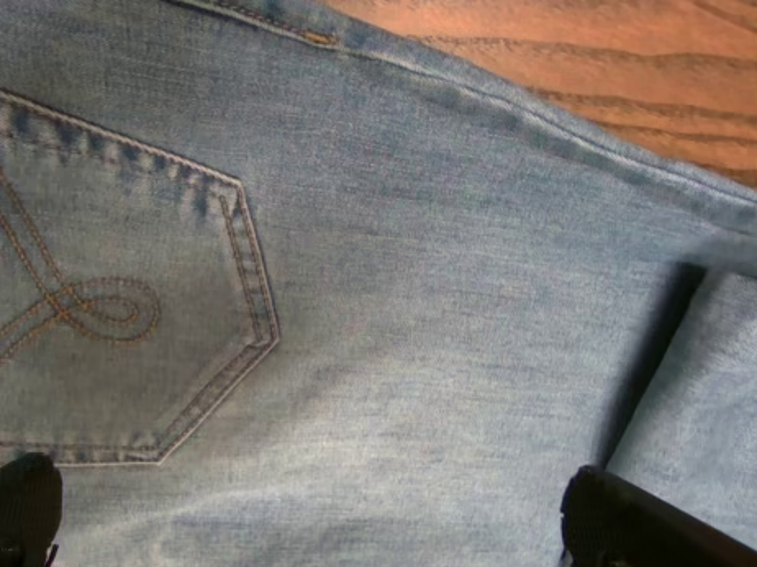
If the pocket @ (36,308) gets towed away from the middle of the image, which side goes last, right or left? Right
Of the two upright gridlines in a rule-of-thirds overlay, which one, right or left, is closer to the pocket? Left
